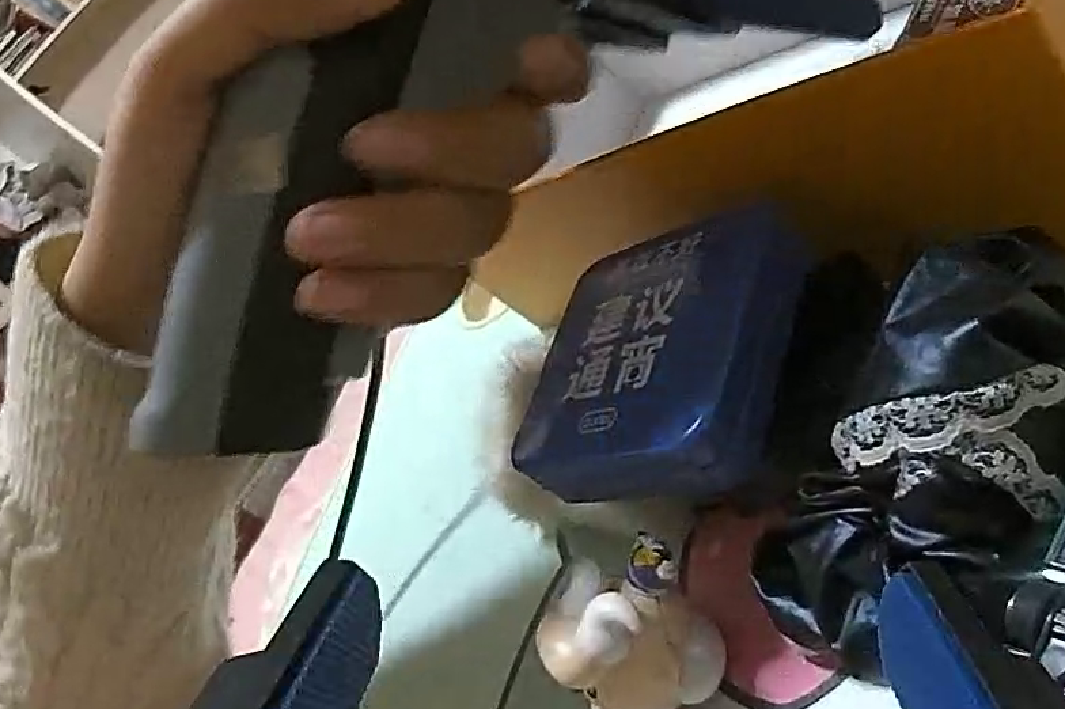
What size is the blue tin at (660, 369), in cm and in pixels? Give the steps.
Real span: about 6.5 cm
Opposite edges: (626, 502), (699, 222)
Apparent span = sqrt((699 - 626)^2 + (502 - 222)^2) = 289 px
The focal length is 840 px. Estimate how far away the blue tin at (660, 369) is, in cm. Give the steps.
Depth = focal length * real span / apparent span = 840 * 6.5 / 289 = 18.9 cm
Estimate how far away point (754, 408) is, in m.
0.159
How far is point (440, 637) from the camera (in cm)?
25.7
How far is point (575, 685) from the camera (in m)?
0.160
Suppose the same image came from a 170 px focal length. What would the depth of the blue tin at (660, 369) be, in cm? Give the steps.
Depth = focal length * real span / apparent span = 170 * 6.5 / 289 = 3.8 cm
